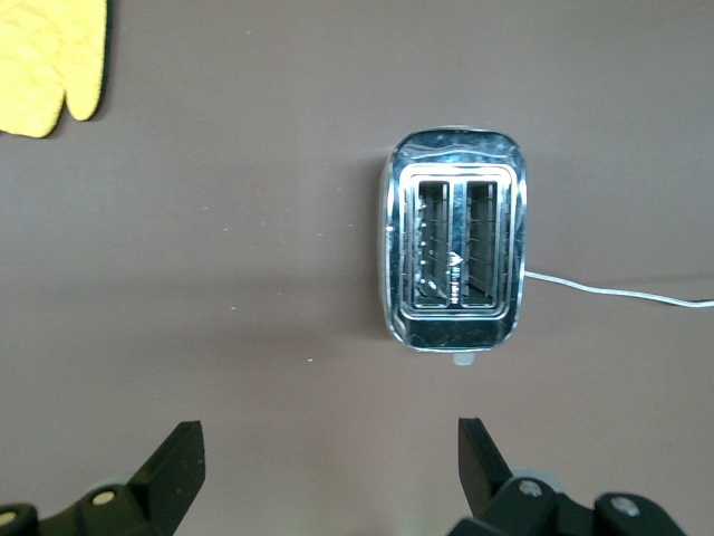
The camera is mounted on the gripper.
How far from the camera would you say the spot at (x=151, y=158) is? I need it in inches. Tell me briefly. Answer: The spot at (x=151, y=158) sits 25.0 inches from the camera.
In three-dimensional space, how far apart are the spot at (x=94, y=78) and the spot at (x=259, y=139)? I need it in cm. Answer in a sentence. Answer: The Euclidean distance from the spot at (x=94, y=78) to the spot at (x=259, y=139) measures 24.5 centimetres.
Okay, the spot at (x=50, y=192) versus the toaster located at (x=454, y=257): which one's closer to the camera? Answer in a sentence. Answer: Measured from the camera, the closer of the spot at (x=50, y=192) and the toaster located at (x=454, y=257) is the toaster located at (x=454, y=257).
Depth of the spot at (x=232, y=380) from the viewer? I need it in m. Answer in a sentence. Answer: From the viewpoint of this photo, the spot at (x=232, y=380) is 0.679 metres away.
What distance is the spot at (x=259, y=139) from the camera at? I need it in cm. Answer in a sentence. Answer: The camera is separated from the spot at (x=259, y=139) by 63.3 centimetres.
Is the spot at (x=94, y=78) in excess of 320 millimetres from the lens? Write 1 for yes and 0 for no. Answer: 1
